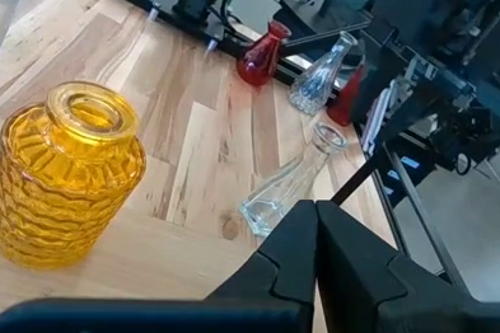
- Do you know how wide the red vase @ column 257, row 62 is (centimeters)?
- 4.9 centimetres
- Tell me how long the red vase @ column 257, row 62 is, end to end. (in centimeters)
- 10.6 centimetres
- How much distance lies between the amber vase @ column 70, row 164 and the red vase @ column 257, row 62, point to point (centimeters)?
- 49.8 centimetres
